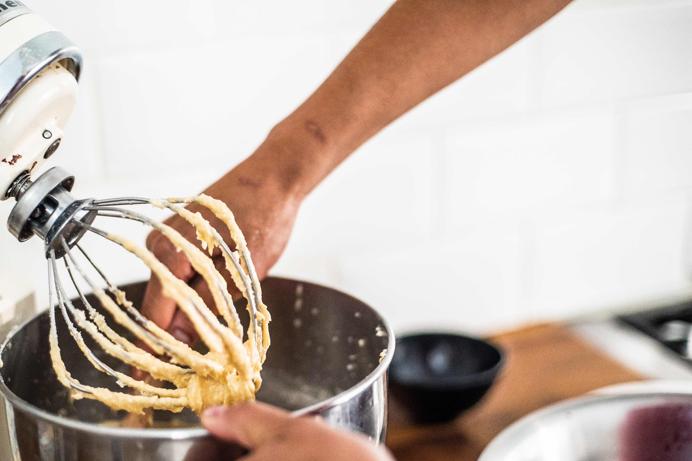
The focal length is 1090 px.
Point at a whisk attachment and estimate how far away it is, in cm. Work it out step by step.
Pixel: (163, 348)
Endpoints: (19, 190), (253, 392)
Size in the image = √((253 - 19)² + (392 - 190)²) = 309 px
Actual size ≈ 18.4 cm
Depth = focal length · actual size / size in the image = 1090 · 18.4 / 309 = 64.9 cm
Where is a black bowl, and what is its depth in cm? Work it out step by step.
Pixel: (442, 374)
Endpoints: (390, 385), (503, 361)
Size in the image = √((503 - 390)² + (385 - 361)²) = 116 px
Actual size ≈ 10.4 cm
Depth = focal length · actual size / size in the image = 1090 · 10.4 / 116 = 97.7 cm
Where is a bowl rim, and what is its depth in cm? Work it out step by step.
Pixel: (187, 431)
Endpoints: (9, 402), (389, 363)
Size in the image = √((389 - 9)² + (402 - 363)²) = 382 px
Actual size ≈ 20.1 cm
Depth = focal length · actual size / size in the image = 1090 · 20.1 / 382 = 57.4 cm
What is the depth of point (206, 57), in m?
0.94
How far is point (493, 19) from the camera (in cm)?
82.3
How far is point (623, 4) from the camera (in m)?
1.14
